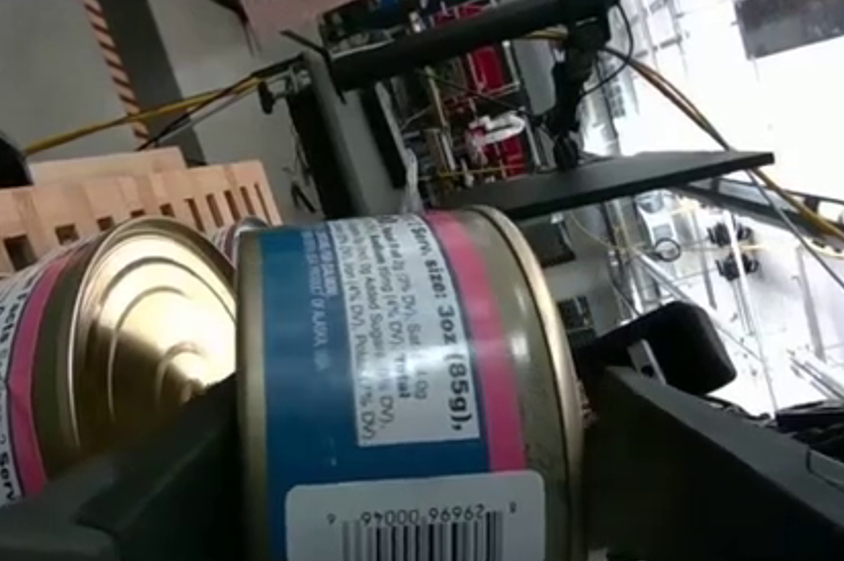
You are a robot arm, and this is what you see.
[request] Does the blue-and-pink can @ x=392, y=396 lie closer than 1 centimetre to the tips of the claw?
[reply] no
